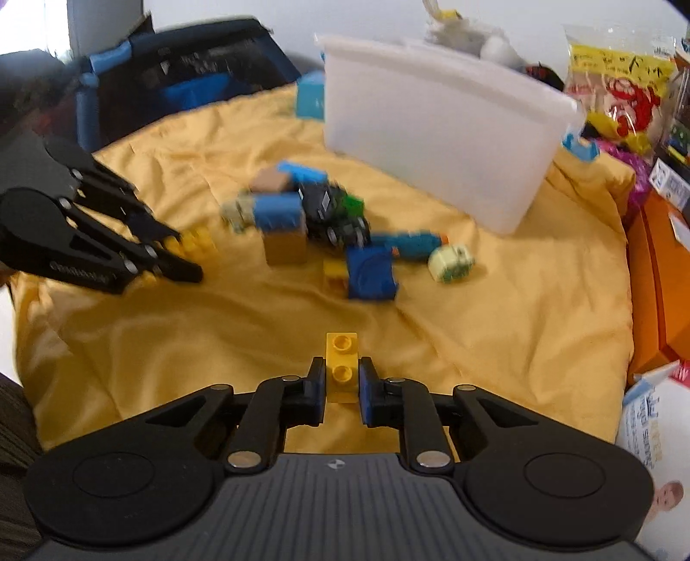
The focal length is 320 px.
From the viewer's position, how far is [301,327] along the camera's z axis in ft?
0.640

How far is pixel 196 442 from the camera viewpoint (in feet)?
0.204

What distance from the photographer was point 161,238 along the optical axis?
0.680ft

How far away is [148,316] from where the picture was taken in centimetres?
18.6

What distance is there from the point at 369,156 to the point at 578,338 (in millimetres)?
272

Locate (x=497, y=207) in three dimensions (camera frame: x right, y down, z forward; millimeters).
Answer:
(143, -76, 266)

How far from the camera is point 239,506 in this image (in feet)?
0.135

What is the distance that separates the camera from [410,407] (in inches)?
3.29

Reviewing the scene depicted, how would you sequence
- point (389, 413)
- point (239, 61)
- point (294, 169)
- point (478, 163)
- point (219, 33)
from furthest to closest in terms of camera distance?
point (239, 61)
point (219, 33)
point (294, 169)
point (478, 163)
point (389, 413)

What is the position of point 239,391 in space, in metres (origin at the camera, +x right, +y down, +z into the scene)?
(-0.057, 0.056, 0.165)

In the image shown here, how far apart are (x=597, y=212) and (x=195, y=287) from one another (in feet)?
1.511

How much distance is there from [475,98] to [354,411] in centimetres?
24.7

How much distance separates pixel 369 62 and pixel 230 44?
56.8 cm

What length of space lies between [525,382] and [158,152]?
448mm

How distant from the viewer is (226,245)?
244mm

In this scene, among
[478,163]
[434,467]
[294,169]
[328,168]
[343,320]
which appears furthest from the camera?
[328,168]

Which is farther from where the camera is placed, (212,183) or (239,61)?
(239,61)

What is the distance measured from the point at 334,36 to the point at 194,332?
29.7 cm

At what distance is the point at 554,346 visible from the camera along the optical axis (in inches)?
7.64

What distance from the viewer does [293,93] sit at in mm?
480

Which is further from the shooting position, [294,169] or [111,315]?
[294,169]

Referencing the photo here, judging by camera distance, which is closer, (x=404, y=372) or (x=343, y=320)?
(x=404, y=372)

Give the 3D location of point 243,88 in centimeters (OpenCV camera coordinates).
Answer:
(-27.4, -56.1, 73.6)
